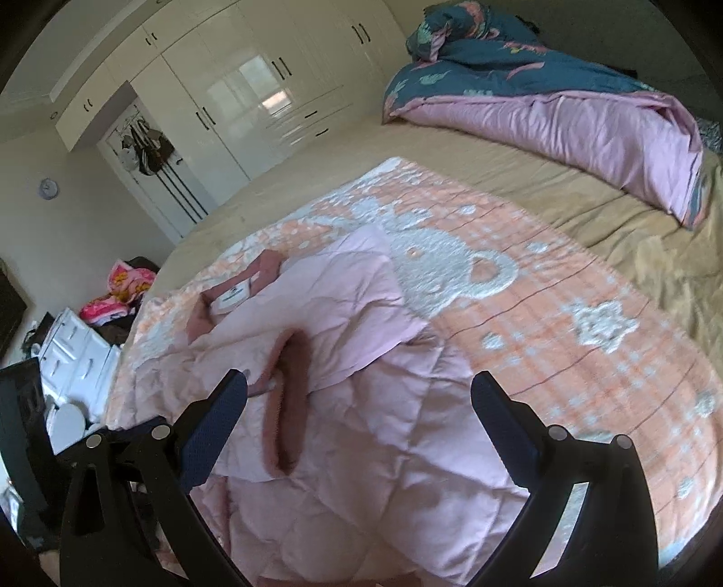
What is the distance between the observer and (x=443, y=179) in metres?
0.49

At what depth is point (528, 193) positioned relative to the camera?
356mm

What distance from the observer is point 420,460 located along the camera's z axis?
0.17 meters

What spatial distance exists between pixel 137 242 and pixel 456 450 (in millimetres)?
3375

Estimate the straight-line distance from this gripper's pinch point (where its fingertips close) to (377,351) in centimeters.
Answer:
12.2

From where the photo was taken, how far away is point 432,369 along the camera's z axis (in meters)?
0.22

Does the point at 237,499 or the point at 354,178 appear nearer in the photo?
the point at 237,499

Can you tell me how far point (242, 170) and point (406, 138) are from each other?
2.06 m

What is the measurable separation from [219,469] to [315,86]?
273.4 cm

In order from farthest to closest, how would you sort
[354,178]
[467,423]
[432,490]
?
1. [354,178]
2. [467,423]
3. [432,490]

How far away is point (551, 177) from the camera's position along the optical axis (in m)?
0.36

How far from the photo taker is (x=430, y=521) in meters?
0.13

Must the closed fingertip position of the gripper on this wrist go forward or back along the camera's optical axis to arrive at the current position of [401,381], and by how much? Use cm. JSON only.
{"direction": "forward", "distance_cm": 9.0}

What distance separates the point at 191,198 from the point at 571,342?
11.624 ft

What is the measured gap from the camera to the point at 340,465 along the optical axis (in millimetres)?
197

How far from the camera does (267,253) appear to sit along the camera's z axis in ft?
1.63

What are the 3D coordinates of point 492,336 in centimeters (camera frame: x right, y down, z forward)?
(12.4, 3.7, 23.8)

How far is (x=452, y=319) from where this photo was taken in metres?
0.27

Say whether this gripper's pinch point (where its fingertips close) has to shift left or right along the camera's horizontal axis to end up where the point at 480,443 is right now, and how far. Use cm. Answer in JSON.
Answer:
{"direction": "right", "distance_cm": 7.8}

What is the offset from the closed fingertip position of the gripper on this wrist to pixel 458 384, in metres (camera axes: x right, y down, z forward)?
(0.075, 0.031, 0.069)

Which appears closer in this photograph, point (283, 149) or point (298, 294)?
point (298, 294)

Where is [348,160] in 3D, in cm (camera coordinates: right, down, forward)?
(-3.7, -46.2, 86.2)

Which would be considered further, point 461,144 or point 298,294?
point 461,144

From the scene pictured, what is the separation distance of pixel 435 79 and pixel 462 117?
27.4cm

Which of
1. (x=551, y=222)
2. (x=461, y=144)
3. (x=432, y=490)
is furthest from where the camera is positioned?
(x=461, y=144)

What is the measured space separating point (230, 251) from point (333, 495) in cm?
69.1

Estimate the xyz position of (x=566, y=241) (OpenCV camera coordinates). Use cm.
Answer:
(24.8, -6.7, 26.1)
